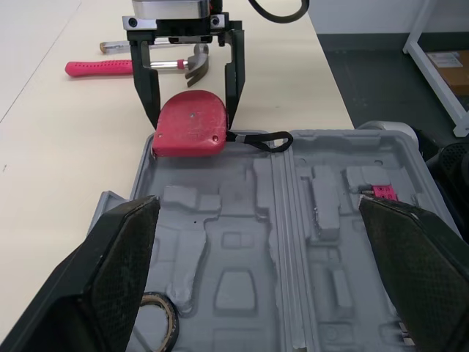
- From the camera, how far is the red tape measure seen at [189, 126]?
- 22.8 cm
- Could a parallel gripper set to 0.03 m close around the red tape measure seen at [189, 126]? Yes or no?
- no
